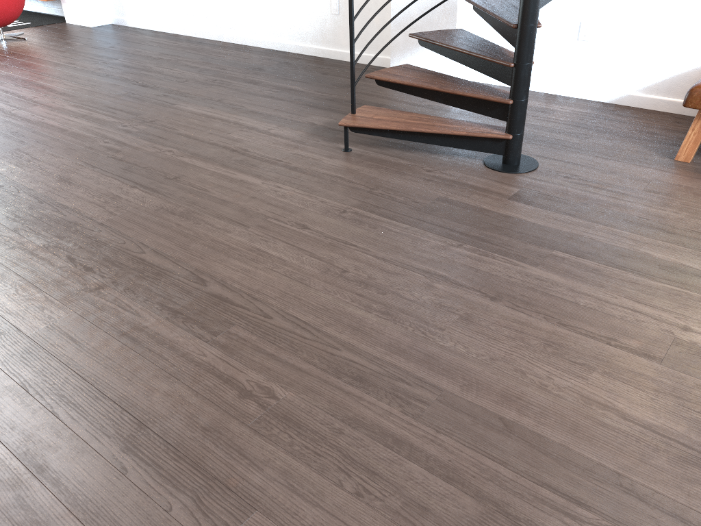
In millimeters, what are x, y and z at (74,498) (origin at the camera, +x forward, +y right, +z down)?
(1556, -708, 603)

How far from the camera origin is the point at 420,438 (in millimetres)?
1699

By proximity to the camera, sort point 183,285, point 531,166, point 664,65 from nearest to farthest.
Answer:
point 183,285 → point 531,166 → point 664,65

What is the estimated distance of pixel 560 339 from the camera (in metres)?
2.06

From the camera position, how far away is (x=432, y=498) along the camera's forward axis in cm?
153

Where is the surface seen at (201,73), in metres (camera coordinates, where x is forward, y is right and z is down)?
(5.41, -1.33, -1.69)

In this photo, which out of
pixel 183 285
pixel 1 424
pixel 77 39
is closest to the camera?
pixel 1 424

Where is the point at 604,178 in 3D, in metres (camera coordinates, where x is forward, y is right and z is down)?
(3.21, 1.35, -0.45)

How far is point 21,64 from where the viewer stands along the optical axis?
233 inches

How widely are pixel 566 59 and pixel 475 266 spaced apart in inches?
105

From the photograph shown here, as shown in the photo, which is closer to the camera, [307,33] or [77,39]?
[307,33]

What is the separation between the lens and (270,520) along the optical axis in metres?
1.49

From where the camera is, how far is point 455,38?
3704mm

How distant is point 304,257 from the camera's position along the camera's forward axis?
257 centimetres

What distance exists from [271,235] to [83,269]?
80 cm

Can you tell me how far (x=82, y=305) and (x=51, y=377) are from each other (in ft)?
1.36

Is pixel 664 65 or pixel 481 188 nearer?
pixel 481 188

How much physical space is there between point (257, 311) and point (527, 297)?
1013 mm

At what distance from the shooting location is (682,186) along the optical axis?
310cm

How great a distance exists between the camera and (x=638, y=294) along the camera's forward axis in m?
2.28

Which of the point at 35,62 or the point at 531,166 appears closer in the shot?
the point at 531,166

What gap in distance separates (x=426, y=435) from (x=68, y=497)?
96 cm

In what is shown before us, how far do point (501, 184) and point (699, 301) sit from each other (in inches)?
47.3
